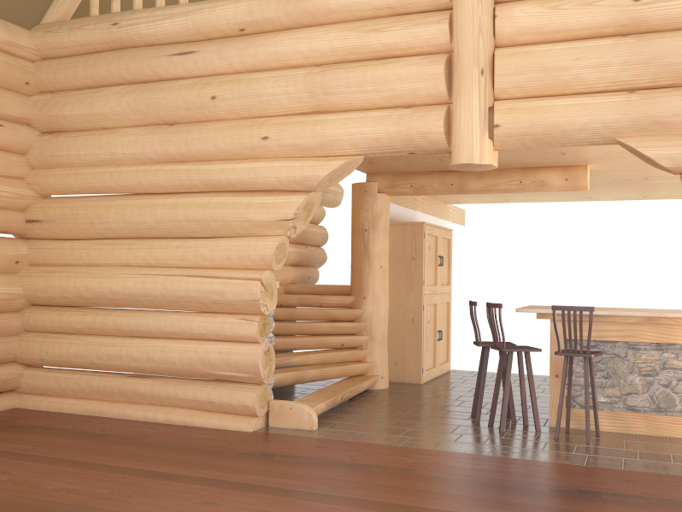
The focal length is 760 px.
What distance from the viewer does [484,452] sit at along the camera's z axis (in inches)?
270

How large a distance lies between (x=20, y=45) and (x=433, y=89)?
15.9 feet

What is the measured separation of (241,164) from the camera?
306 inches

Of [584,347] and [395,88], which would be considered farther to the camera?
[584,347]

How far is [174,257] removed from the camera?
809cm

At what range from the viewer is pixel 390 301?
11.4 metres

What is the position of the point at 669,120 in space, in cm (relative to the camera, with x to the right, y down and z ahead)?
(269, -111, 629)

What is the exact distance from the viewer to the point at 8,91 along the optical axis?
27.9 feet

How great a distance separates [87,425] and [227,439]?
5.33 ft

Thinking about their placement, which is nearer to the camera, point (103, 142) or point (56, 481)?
point (56, 481)

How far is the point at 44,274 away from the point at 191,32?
3.19 meters

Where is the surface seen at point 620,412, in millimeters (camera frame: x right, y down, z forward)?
(2902, 1623, 7907)

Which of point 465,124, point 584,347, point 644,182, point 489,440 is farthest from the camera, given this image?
point 644,182

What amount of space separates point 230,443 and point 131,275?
7.36 feet

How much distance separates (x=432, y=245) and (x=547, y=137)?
17.4 ft

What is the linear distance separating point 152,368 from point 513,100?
4.56 meters

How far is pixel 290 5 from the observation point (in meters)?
7.60

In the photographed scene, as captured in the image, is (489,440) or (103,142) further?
(103,142)

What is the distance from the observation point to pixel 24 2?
8535 mm

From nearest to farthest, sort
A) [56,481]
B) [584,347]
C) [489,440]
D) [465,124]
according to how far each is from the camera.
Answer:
[56,481]
[465,124]
[489,440]
[584,347]

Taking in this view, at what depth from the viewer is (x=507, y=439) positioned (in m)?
7.43

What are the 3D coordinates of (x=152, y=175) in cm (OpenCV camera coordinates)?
(-204, -87, 816)

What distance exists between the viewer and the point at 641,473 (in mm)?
6212
